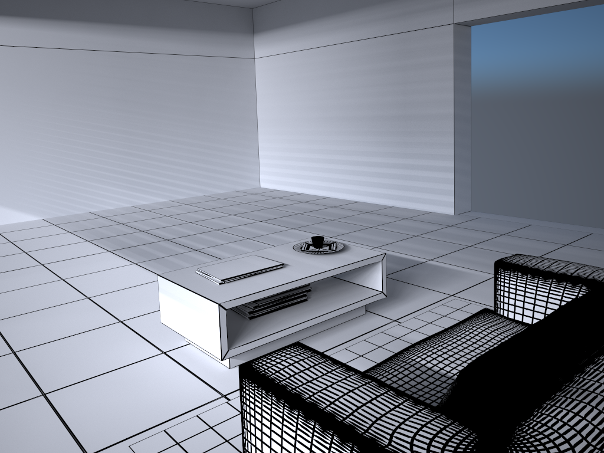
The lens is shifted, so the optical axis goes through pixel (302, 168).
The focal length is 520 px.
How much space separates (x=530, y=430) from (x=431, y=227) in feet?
14.7

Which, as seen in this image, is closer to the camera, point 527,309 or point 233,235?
point 527,309

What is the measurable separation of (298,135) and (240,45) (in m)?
1.89

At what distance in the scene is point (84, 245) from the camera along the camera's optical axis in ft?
17.5

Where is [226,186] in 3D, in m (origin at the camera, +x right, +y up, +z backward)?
(-1.26, -0.29, -8.66)

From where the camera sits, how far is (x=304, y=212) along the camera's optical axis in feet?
21.8

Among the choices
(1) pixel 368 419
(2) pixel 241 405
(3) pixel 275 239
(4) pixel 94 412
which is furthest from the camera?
(3) pixel 275 239

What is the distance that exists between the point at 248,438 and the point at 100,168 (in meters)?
6.43

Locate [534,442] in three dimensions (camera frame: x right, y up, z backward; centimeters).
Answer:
(49, -58, -111)

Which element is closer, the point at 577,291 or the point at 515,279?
the point at 577,291

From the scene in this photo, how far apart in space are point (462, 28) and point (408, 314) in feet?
13.0

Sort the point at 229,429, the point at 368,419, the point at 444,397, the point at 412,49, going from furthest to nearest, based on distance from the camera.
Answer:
the point at 412,49
the point at 229,429
the point at 444,397
the point at 368,419

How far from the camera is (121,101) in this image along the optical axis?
743 cm

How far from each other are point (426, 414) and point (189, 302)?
5.52ft

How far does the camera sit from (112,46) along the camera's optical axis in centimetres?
730

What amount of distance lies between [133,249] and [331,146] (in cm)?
349

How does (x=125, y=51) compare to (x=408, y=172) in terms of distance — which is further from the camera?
(x=125, y=51)

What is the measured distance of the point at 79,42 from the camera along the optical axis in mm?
7008

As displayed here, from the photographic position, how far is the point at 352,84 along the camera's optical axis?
7.22 metres

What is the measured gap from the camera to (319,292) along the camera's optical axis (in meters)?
3.24

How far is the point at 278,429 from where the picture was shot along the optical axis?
54.1 inches

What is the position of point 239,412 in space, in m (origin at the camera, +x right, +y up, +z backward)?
(-0.27, -1.04, -2.22)

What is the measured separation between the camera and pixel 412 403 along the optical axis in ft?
4.19
